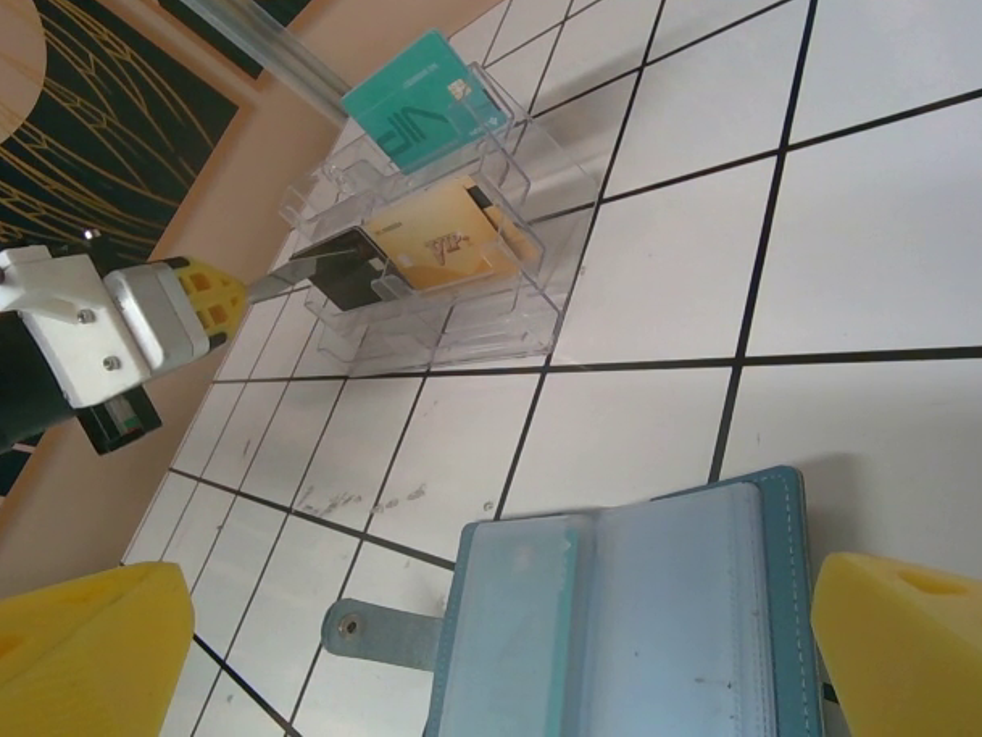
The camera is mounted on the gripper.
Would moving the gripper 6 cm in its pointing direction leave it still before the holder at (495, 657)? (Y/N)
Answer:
Y
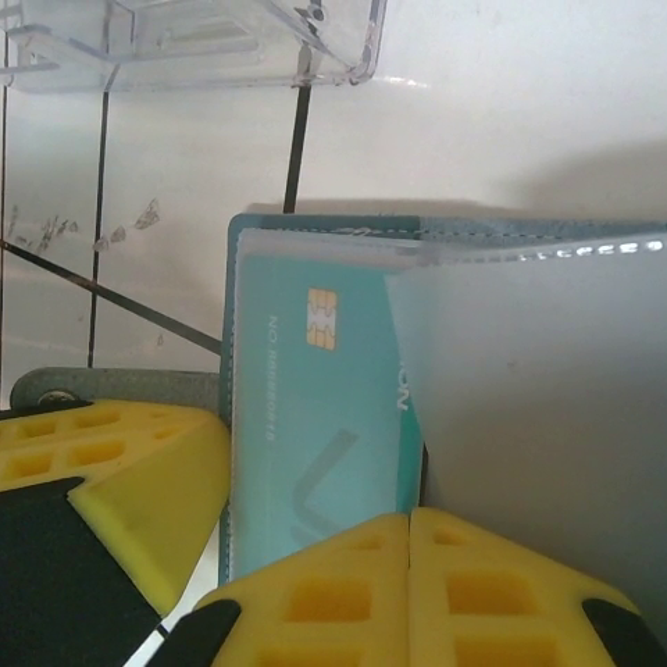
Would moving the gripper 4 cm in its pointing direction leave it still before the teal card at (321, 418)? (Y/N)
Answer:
N
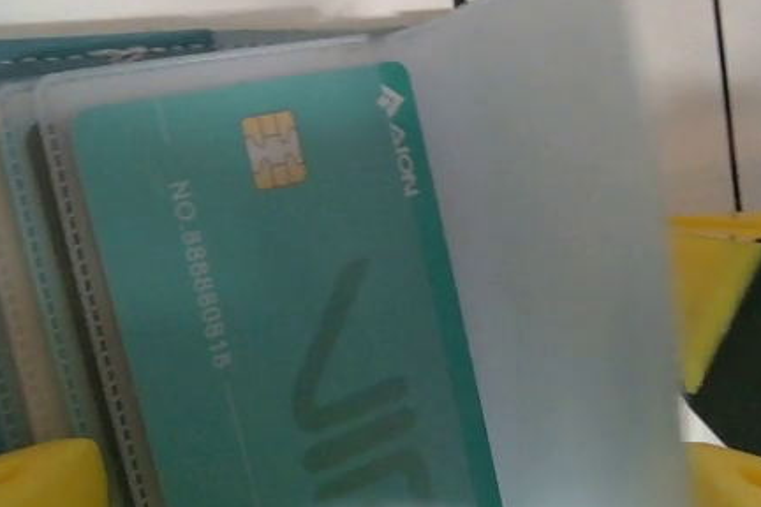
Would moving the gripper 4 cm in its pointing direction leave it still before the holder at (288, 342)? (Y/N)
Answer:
N
